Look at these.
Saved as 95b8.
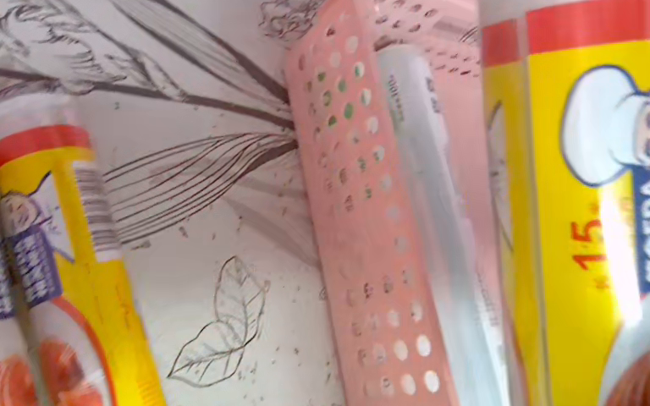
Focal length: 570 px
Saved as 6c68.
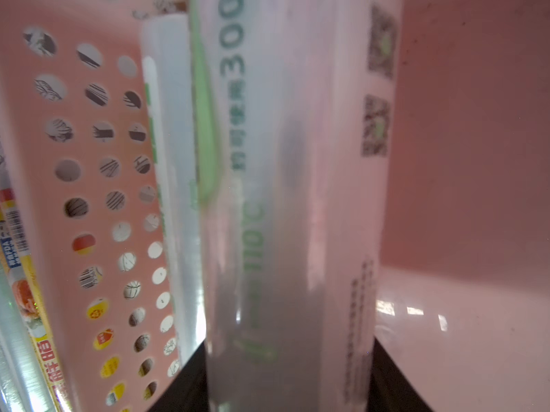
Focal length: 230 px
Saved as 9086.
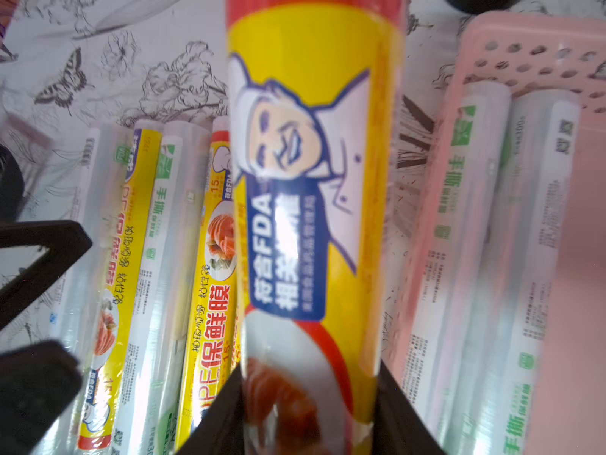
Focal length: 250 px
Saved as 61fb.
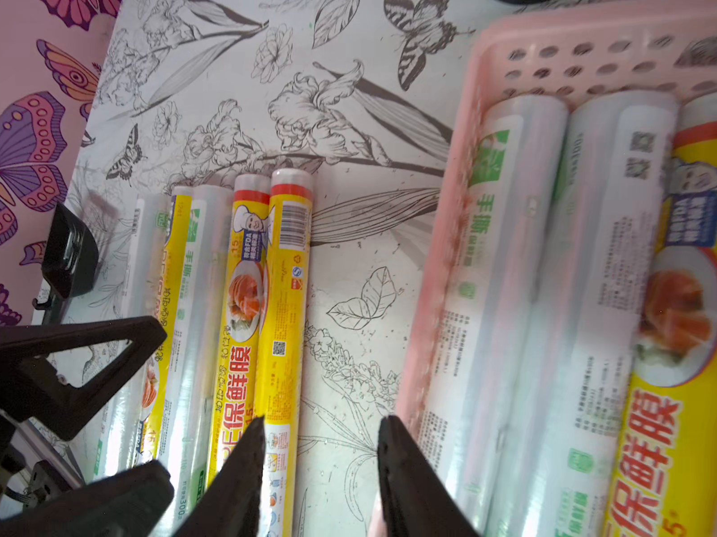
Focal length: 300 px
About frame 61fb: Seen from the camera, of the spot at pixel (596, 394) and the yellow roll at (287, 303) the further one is the yellow roll at (287, 303).
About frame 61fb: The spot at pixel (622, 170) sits 6.9 inches from the camera.
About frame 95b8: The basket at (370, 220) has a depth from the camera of 11.5 inches.
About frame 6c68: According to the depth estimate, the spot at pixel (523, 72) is 3.1 inches from the camera.
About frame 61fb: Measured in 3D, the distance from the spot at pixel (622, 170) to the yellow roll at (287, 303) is 8.8 inches.
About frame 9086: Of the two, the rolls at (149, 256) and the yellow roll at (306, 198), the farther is the rolls.
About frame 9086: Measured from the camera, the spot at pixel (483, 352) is 7.2 inches away.
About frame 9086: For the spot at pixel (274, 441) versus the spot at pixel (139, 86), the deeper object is the spot at pixel (139, 86).
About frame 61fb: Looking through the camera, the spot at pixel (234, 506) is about 2.5 inches away.
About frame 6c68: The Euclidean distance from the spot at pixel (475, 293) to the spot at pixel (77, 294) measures 7.0 inches.
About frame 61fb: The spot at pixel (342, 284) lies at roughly 10.7 inches from the camera.
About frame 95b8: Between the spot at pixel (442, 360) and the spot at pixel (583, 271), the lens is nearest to the spot at pixel (583, 271).
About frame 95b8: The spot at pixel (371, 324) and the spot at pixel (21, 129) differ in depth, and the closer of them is the spot at pixel (21, 129).
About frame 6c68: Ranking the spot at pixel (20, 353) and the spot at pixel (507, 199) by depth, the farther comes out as the spot at pixel (20, 353).
